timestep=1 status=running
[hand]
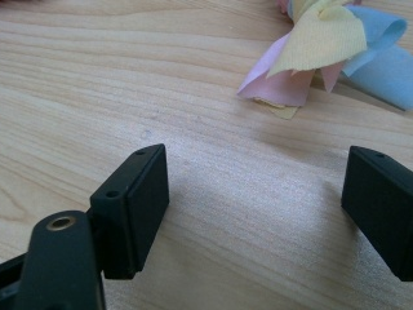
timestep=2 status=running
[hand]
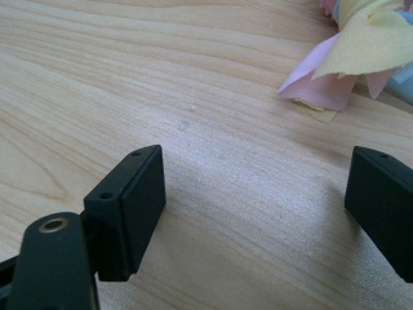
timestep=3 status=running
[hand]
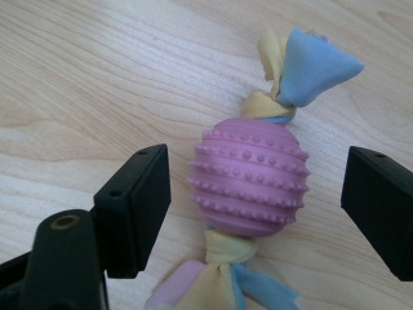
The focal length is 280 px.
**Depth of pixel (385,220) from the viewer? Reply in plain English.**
It's 0.076 m away.

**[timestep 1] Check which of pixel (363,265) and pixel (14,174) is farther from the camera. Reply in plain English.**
My answer is pixel (14,174).

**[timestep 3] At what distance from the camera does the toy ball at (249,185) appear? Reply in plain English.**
Estimated at 0.109 m.

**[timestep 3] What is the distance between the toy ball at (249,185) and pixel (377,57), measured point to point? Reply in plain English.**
Around 0.134 m.

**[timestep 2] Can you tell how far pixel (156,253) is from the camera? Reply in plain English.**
About 0.098 m from the camera.

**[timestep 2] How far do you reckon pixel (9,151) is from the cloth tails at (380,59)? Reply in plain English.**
approx 0.145 m

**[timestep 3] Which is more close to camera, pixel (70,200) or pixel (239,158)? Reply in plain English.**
Pixel (239,158) sits closer.

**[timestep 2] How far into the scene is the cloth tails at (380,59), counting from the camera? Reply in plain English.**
Close to 0.085 m.

